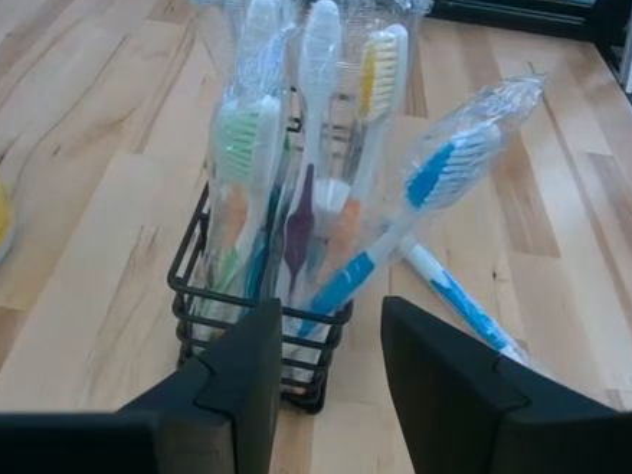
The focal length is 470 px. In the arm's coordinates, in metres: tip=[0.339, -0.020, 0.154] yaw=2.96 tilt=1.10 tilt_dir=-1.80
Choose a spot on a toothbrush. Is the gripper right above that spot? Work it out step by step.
Toothbrush: pixel (321, 46)
Going straight down, the gripper lands: below the image
Offset right in the image ≈ -0.003 m
Offset up in the image ≈ 0.084 m
Image right, in the arm's axes = (cos(yaw), sin(yaw)) = (cos(2.96), sin(2.96)) = (-0.984, 0.181)
Image up, in the arm's axes = (-sin(yaw), cos(yaw)) = (-0.181, -0.984)
Move = offset right × image right + offset up × image up = -0.003 × (-0.984, 0.181) + 0.084 × (-0.181, -0.984) = (-0.012, -0.083) m
Target = tip + move = (0.339, -0.020) + (-0.012, -0.083) = (0.327, -0.103) m
Distance to move = √((-0.012)² + (-0.083)²) = 0.084 m
Lined up (within 0.02 m)? 0.084 ≥ 0.02, so no
